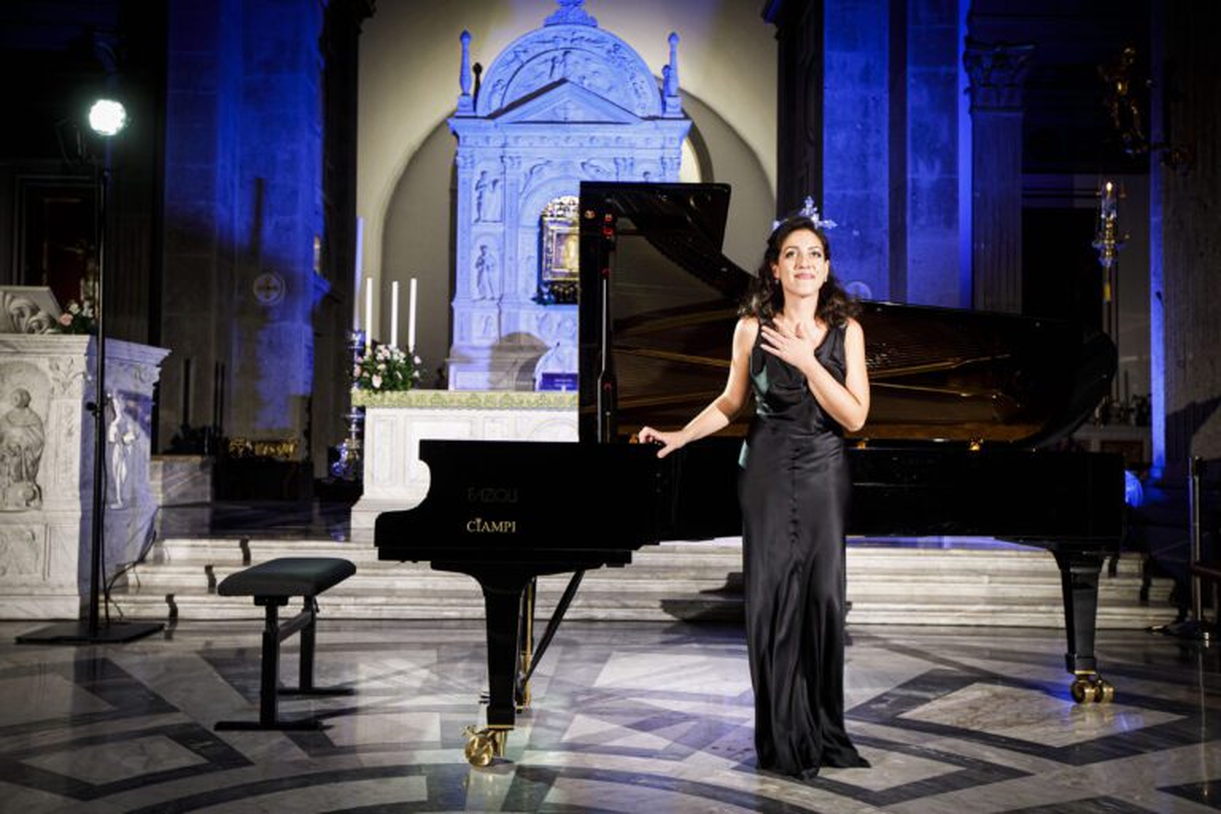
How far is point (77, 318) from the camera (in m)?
6.064
